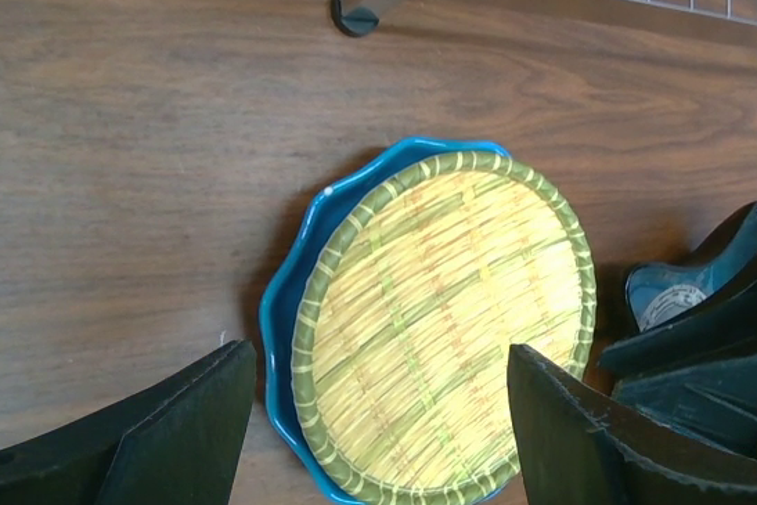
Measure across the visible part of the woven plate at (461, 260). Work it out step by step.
True span ≈ 17.2 cm
Edge pixels: (339, 483), (541, 177)
Span in pixels = √((541 − 339)² + (483 − 177)²) = 367 px
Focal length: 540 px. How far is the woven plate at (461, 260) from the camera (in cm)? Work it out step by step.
Distance from the camera = focal length × true span ÷ span in pixels = 540 × 17.2 ÷ 367 = 25.3 cm
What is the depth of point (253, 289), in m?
0.250
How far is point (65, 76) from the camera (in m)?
0.207
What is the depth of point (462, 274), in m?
0.268
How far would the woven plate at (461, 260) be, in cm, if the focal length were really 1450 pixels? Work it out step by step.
Distance from the camera = focal length × true span ÷ span in pixels = 1450 × 17.2 ÷ 367 = 68.0 cm
